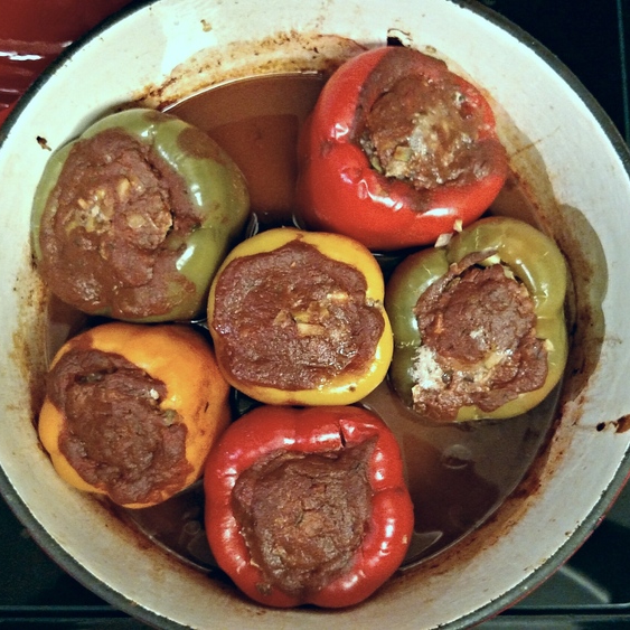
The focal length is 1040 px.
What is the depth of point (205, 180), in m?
0.412
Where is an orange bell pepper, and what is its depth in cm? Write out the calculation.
Position in the image: (114, 401)
Edges: (56, 470), (210, 351)
Size in the image = sqrt((210 - 56)^2 + (470 - 351)^2) = 195 px
Real size ≈ 7.5 cm
Depth = focal length * real size / size in the image = 1040 * 7.5 / 195 = 40.0 cm
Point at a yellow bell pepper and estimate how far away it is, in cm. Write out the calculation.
Position in the image: (301, 323)
Edges: (218, 270), (384, 377)
Size in the image = sqrt((384 - 218)^2 + (377 - 270)^2) = 197 px
Real size ≈ 7.6 cm
Depth = focal length * real size / size in the image = 1040 * 7.6 / 197 = 40.1 cm
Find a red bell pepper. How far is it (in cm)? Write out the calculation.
Position in the image: (382, 185)
Edges: (297, 187), (494, 124)
Size in the image = sqrt((494 - 297)^2 + (187 - 124)^2) = 207 px
Real size ≈ 8.1 cm
Depth = focal length * real size / size in the image = 1040 * 8.1 / 207 = 40.7 cm
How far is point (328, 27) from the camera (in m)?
0.432
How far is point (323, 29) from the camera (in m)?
0.434
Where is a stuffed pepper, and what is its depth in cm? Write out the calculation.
Position in the image: (138, 216)
Edges: (59, 297), (212, 140)
Size in the image = sqrt((212 - 59)^2 + (297 - 140)^2) = 219 px
Real size ≈ 8.7 cm
Depth = focal length * real size / size in the image = 1040 * 8.7 / 219 = 41.3 cm
